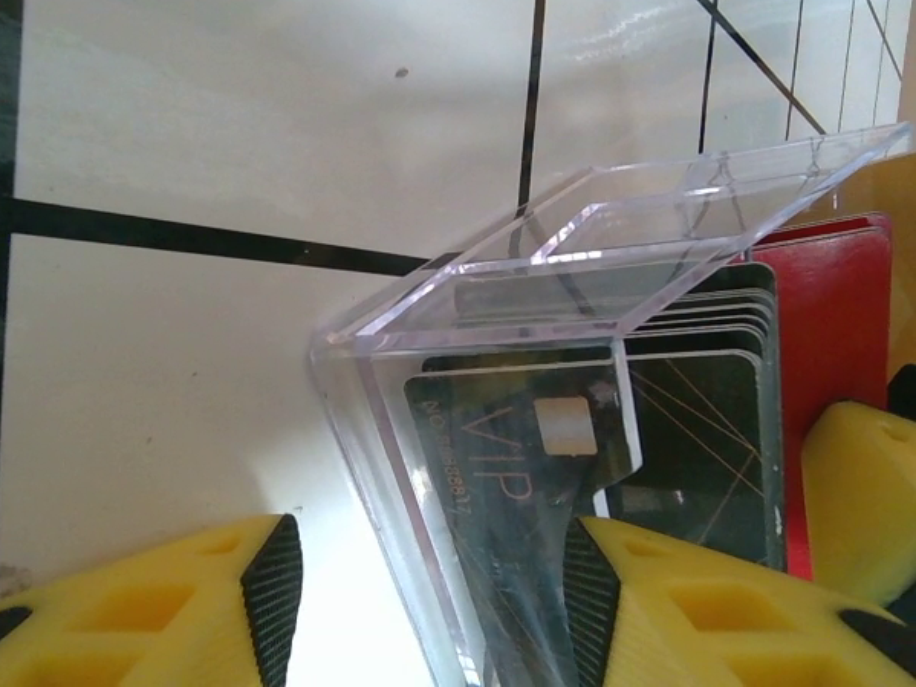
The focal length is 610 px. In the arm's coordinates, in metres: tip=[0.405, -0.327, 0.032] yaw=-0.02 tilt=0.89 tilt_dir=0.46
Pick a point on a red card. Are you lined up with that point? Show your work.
Red card: pixel (832, 273)
Spot straight below the gripper: (344, 506)
Offset right in the image ≈ 0.063 m
Offset up in the image ≈ 0.042 m
Image right, in the arm's axes = (cos(yaw), sin(yaw)) = (cos(-0.02), sin(-0.02)) = (1.000, -0.020)
Image up, in the arm's axes = (-sin(yaw), cos(yaw)) = (0.020, 1.000)
Move = offset right · image right + offset up · image up = 0.063 · (1.000, -0.020) + 0.042 · (0.020, 1.000) = (0.064, 0.041) m
New position = tip + move = (0.405, -0.327) + (0.064, 0.041) = (0.469, -0.286) m
Length of the move = √(0.064² + 0.041²) = 0.076 m
Lined up (within 0.02 m)? 0.076 ≥ 0.02, so no
